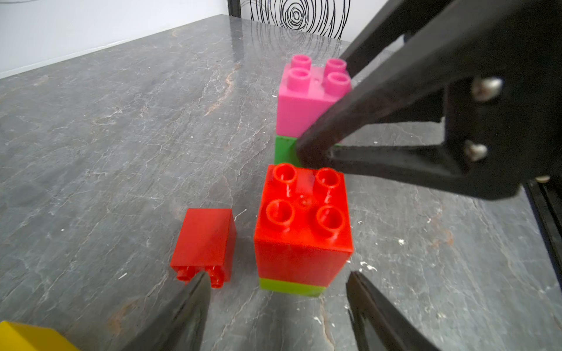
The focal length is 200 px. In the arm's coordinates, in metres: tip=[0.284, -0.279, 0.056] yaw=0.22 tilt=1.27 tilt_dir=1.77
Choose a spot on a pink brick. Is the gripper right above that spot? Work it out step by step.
Pink brick: pixel (313, 87)
Going straight down, the gripper lands at: (279, 288)
Gap right in the picture ~ 0.012 m
Gap up in the picture ~ 0.053 m
Picture right, in the arm's axes = (cos(yaw), sin(yaw)) = (cos(0.22), sin(0.22)) = (0.976, 0.218)
Picture up, in the arm's axes = (-sin(yaw), cos(yaw)) = (-0.218, 0.976)
Move = gap right * picture right + gap up * picture up = 0.012 * (0.976, 0.218) + 0.053 * (-0.218, 0.976) = (0.000, 0.054) m
Target = tip + move = (0.284, -0.279) + (0.000, 0.054) = (0.284, -0.225) m
Length of the move = sqrt(0.000**2 + 0.054**2) = 0.054 m
Lined up (within 0.02 m)? 0.054 >= 0.02, so no
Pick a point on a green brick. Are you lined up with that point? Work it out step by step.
Green brick: pixel (285, 152)
Going straight down, the gripper lands at: (279, 288)
Gap right in the picture ~ 0.002 m
Gap up in the picture ~ 0.045 m
Picture right, in the arm's axes = (cos(yaw), sin(yaw)) = (cos(0.22), sin(0.22)) = (0.976, 0.218)
Picture up, in the arm's axes = (-sin(yaw), cos(yaw)) = (-0.218, 0.976)
Move = gap right * picture right + gap up * picture up = 0.002 * (0.976, 0.218) + 0.045 * (-0.218, 0.976) = (-0.008, 0.044) m
Target = tip + move = (0.284, -0.279) + (-0.008, 0.044) = (0.276, -0.235) m
Length of the move = sqrt((-0.008)**2 + 0.044**2) = 0.045 m
Lined up (within 0.02 m)? 0.045 >= 0.02, so no
